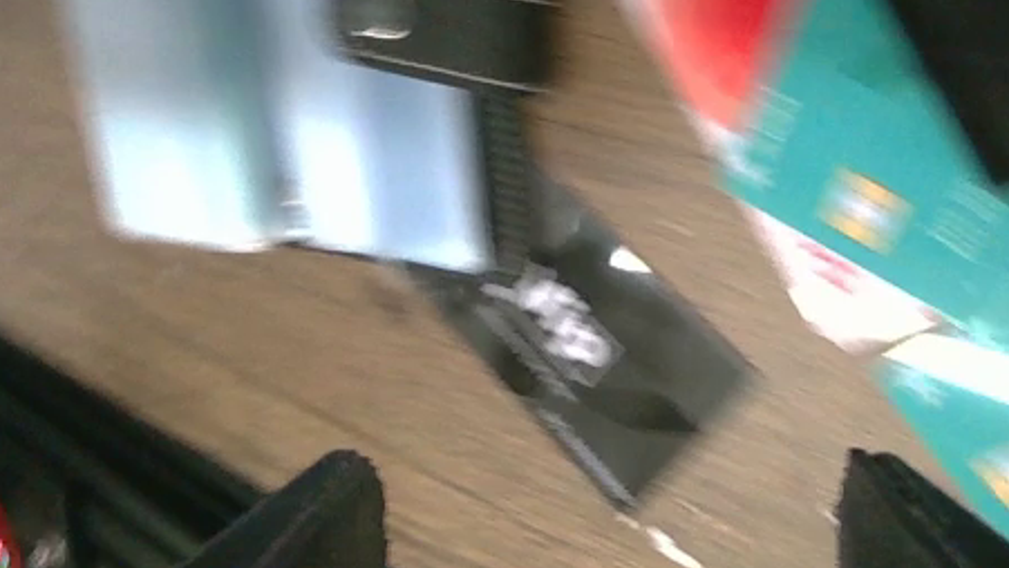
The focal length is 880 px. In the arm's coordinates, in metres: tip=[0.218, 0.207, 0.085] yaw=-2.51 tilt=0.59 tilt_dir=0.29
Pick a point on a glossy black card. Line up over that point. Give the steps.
Glossy black card: pixel (609, 356)
Going straight down, the gripper lands at: (835, 293)
Gap right in the picture ≈ -0.048 m
Gap up in the picture ≈ -0.025 m
Picture right, in the arm's axes = (cos(yaw), sin(yaw)) = (cos(-2.51), sin(-2.51)) = (-0.807, -0.590)
Picture up, in the arm's axes = (-sin(yaw), cos(yaw)) = (0.590, -0.807)
Move = gap right × picture right + gap up × picture up = -0.048 × (-0.807, -0.590) + (-0.025) × (0.590, -0.807) = (0.024, 0.048) m
New position = tip + move = (0.218, 0.207) + (0.024, 0.048) = (0.242, 0.255) m
Length of the move = √(0.024² + 0.048²) = 0.054 m
Lined up already (within 0.02 m)? 0.054 ≥ 0.02, so no
